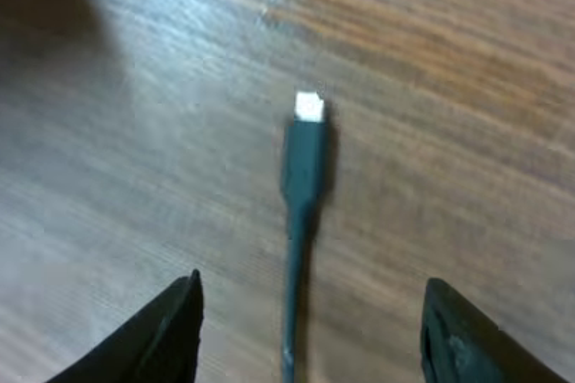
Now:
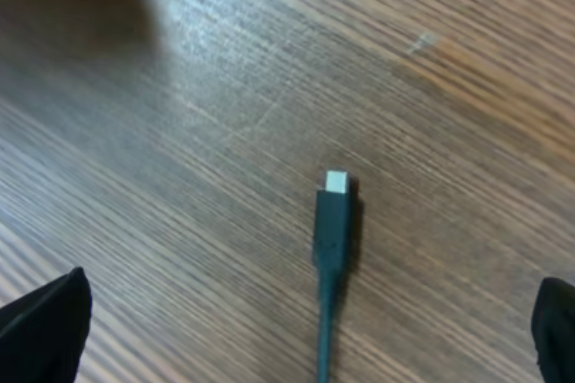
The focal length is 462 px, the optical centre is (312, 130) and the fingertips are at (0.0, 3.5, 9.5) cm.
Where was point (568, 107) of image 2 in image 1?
[447, 27]
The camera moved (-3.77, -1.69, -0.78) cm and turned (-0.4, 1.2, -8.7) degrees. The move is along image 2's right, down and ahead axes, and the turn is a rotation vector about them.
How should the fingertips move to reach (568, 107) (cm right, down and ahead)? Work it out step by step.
Same point in image 1: (447, 27)
Lens distortion: small
Corrected for the turn = (447, 27) rotated by (0.4, -1.2, 8.7) degrees = (451, 45)
Shift in x = 451 - 568 = -117 px
Pixels from centre = 451 - 312 = 139 px
Depth = (focal length · move right - pixels from centre · move ahead) / shift = (462 · (-3.77) - 139 · (-0.78)) / (-117) = (-1741.74 - (-108.42)) / (-117) = -1633.32 / (-117) = 14.0 cm
Right of the camera = (x - centre x) · depth / focal length = (568 - 312) · 14.0 / 462 = 7.8 cm
Down from the camera = (y - centre y) · depth / focal length = (107 - 130) · 14.0 / 462 = -0.7 cm
Offset = (right, down, depth) - fingertips = (7.8, -0.7, 14.0) - (0.0, 3.5, 9.5) = (7.8, -4.2, 4.5) cm
Is that point where the fingertips would close? no
